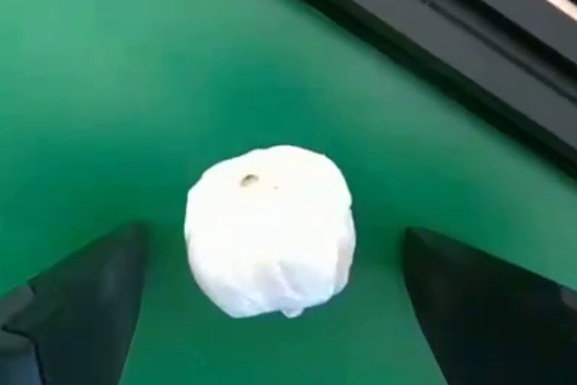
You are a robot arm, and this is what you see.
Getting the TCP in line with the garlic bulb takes 0.5cm left and 1.8cm up.
